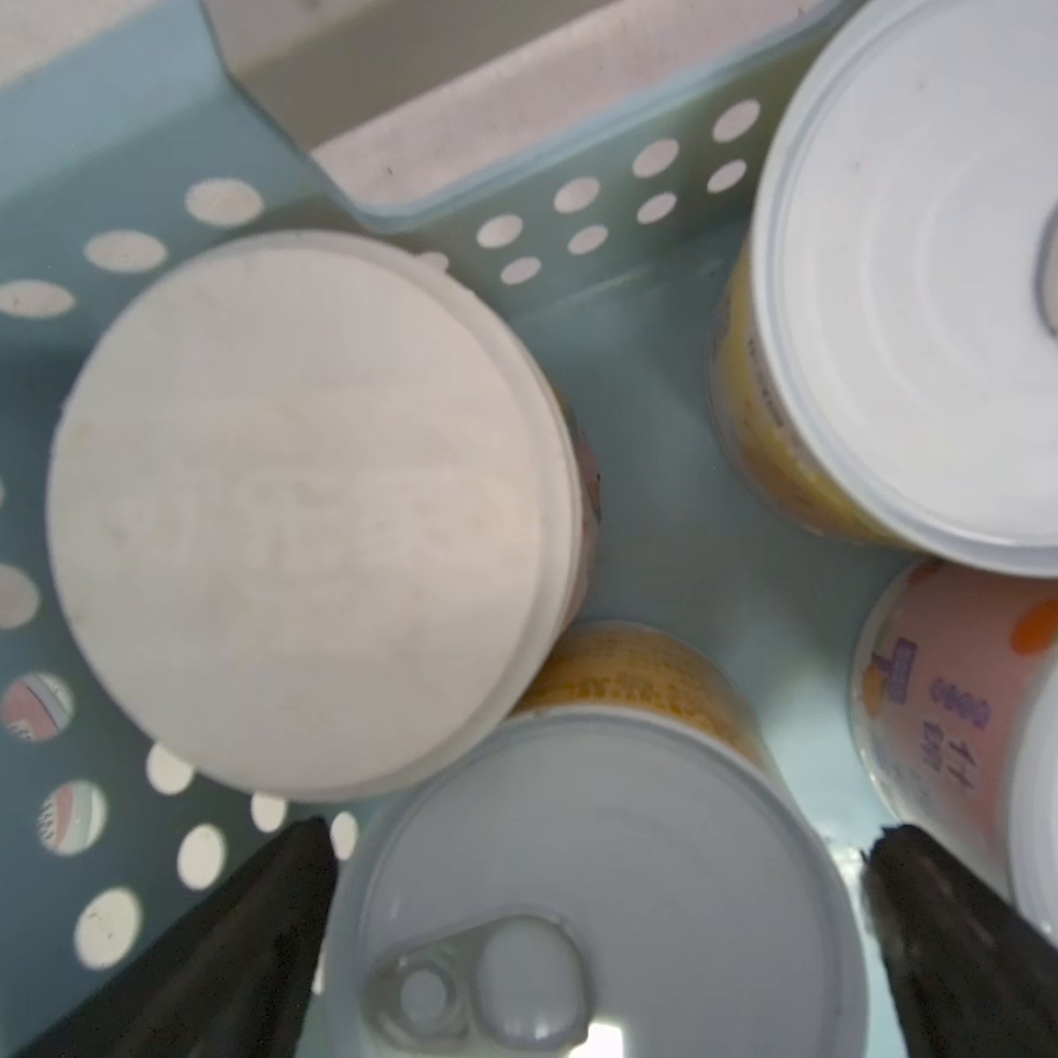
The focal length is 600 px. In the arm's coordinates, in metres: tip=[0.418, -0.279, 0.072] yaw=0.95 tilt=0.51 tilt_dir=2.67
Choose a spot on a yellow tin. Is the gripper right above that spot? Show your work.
Yellow tin: at (592, 915)
Where the gripper would land: (609, 857)
Gap right in the picture ≈ -0.002 m
Gap up in the picture ≈ -0.001 m
Picture right, in the arm's axes = (cos(yaw), sin(yaw)) = (cos(0.95), sin(0.95)) = (0.582, 0.813)
Picture up, in the arm's axes = (-sin(yaw), cos(yaw)) = (-0.813, 0.582)
Move = gap right × picture right + gap up × picture up = -0.002 × (0.582, 0.813) + (-0.001) × (-0.813, 0.582) = (0.000, -0.002) m
Target = tip + move = (0.418, -0.279) + (0.000, -0.002) = (0.418, -0.281) m
Distance to move = √(0.000² + (-0.002)²) = 0.002 m
Lined up (within 0.02 m)? 0.002 < 0.02, so yes
